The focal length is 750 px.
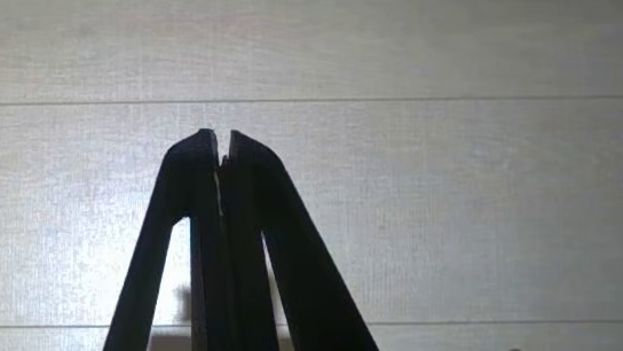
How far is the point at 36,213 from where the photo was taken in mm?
617

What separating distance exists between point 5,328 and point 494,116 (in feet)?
1.53

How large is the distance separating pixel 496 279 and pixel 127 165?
1.093 ft

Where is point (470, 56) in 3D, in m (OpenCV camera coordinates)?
(0.136, -0.106, 0.710)

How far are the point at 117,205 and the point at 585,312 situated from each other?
1.352ft

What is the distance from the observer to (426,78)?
2.295ft

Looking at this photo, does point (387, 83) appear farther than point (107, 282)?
Yes

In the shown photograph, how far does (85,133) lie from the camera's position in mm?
635

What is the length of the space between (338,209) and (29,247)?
271mm

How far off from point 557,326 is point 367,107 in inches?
9.72

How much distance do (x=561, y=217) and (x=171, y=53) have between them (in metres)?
0.37

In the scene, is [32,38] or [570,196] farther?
[570,196]

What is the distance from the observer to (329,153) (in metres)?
0.67

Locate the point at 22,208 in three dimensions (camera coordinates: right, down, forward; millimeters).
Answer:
(-251, 28, 615)

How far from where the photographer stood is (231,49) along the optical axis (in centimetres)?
67.0

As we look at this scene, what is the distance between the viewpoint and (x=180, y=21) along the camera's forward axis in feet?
2.18

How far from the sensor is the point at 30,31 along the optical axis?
63.8cm

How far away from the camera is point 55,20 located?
64.4 cm

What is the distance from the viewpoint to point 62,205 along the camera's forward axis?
2.041 ft

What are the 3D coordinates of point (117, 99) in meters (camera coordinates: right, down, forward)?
(-0.172, -0.069, 0.645)
